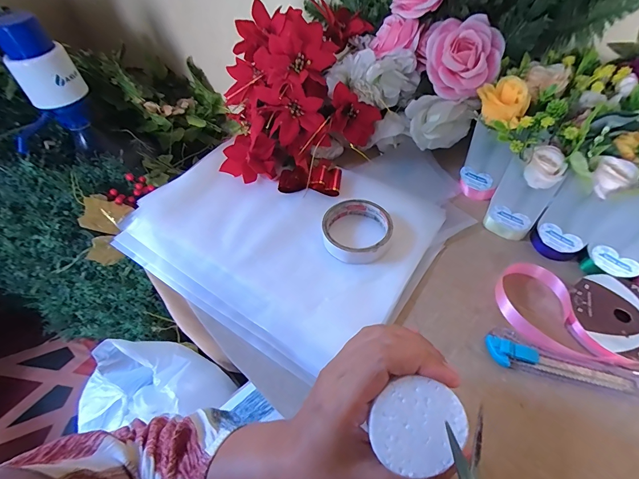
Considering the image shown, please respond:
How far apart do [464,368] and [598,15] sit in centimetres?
38.4

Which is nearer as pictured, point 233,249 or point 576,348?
point 576,348

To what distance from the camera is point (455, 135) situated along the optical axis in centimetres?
49.3

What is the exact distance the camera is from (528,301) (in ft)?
1.263

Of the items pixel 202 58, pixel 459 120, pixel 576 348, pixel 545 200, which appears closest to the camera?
pixel 576 348

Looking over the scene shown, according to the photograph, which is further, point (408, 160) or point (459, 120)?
point (408, 160)

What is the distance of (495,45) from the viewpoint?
41.4 centimetres

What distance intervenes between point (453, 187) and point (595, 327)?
241 millimetres

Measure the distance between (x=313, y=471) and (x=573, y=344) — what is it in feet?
0.993

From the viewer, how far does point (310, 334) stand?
36.7cm

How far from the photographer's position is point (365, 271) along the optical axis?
1.340ft

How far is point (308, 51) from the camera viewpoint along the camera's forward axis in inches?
18.24

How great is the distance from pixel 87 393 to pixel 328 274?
1.803ft

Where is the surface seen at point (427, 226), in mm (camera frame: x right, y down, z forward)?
(143, -18, 456)

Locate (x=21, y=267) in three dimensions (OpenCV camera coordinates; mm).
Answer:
(-683, 64, 786)

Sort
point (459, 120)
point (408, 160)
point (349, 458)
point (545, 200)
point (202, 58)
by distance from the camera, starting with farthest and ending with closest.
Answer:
point (202, 58) → point (408, 160) → point (459, 120) → point (545, 200) → point (349, 458)

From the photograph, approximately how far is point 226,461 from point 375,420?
0.478 feet

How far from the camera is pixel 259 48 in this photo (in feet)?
1.630

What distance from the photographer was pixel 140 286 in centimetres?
81.8

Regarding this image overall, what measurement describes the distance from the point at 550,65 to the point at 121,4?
1.486 metres

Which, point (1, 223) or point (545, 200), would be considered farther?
point (1, 223)

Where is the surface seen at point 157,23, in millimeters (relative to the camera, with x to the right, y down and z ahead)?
(-543, -725, 1136)

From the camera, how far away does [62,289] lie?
2.592 ft
